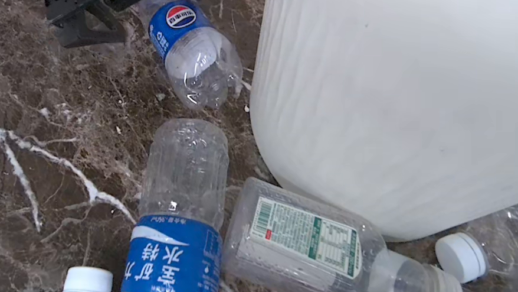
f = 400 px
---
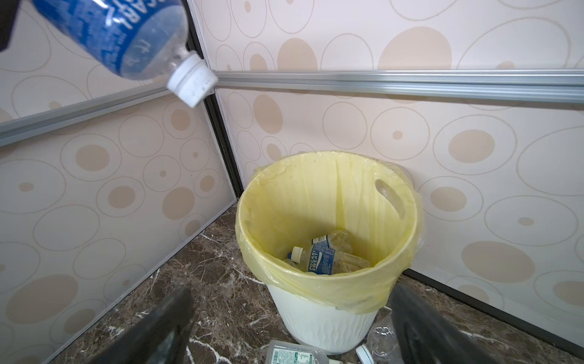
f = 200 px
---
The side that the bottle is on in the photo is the left.
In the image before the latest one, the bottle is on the left.
